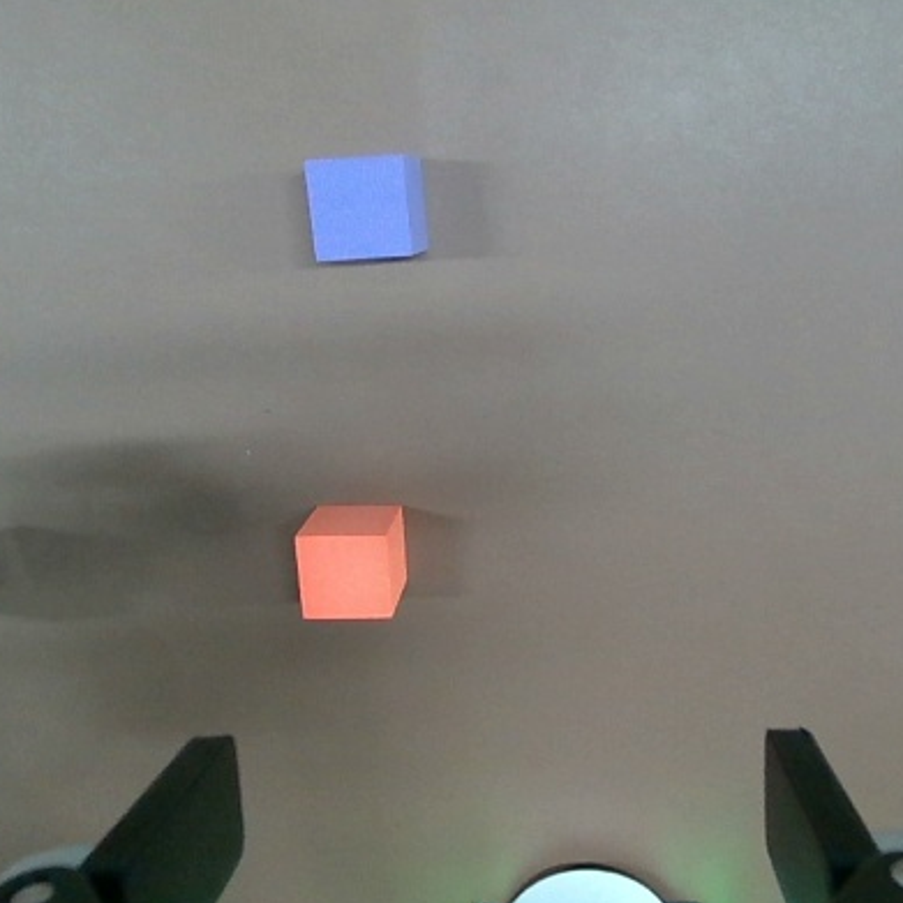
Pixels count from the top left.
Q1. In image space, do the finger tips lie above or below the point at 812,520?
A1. below

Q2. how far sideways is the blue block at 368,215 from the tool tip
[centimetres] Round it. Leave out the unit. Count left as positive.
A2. 10

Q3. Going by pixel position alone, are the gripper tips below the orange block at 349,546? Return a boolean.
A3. true

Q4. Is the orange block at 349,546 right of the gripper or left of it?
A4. left

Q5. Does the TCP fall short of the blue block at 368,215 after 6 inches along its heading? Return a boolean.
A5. true

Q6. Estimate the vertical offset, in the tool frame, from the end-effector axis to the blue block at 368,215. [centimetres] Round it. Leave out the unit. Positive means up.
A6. 14

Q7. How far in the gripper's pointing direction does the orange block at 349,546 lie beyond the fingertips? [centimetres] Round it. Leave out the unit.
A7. 43

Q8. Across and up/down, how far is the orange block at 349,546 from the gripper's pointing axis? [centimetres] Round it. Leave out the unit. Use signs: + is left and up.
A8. (13, -7)

